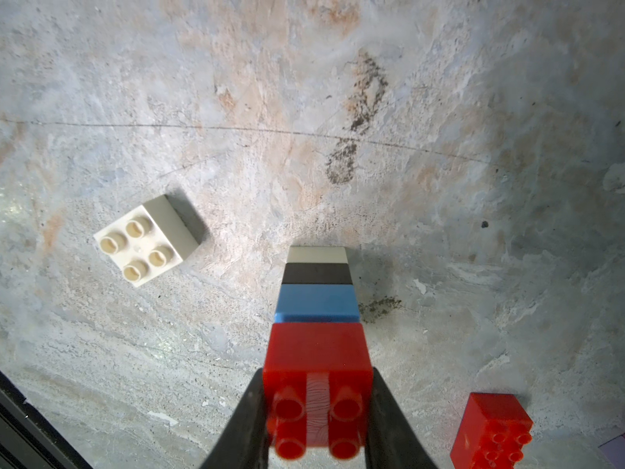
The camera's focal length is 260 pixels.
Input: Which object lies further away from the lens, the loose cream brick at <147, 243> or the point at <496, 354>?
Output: the point at <496, 354>
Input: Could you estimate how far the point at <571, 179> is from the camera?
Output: about 14.0 centimeters
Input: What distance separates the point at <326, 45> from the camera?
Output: about 11.7 centimeters
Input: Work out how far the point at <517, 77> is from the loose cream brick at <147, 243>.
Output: about 19.1 centimeters
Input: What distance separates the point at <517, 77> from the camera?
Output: about 12.2 centimeters
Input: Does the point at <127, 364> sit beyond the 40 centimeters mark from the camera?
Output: no
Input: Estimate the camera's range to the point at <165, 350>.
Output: about 17.7 centimeters
